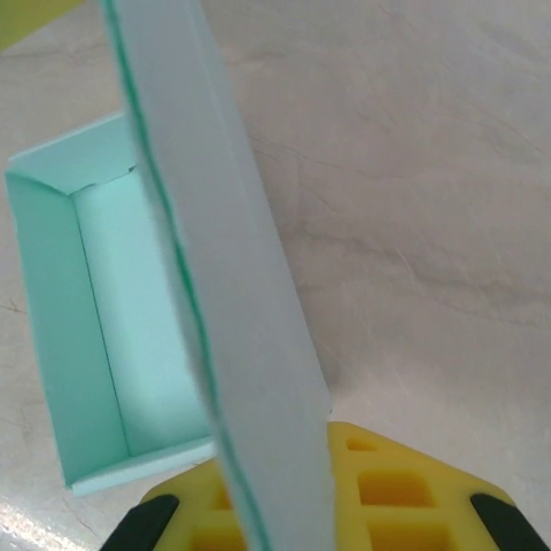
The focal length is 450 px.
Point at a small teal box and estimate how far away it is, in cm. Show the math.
Pixel: (122, 395)
Edge pixels: (63, 137), (142, 476)
Span in pixels = sqrt((142 - 63)**2 + (476 - 137)**2) = 348 px
Physical span ~ 14.9 cm
Depth = focal length * physical span / span in pixels = 450 * 14.9 / 348 = 19.3 cm
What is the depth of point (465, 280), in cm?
22.9
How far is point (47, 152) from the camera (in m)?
0.201
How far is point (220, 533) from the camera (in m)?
0.058
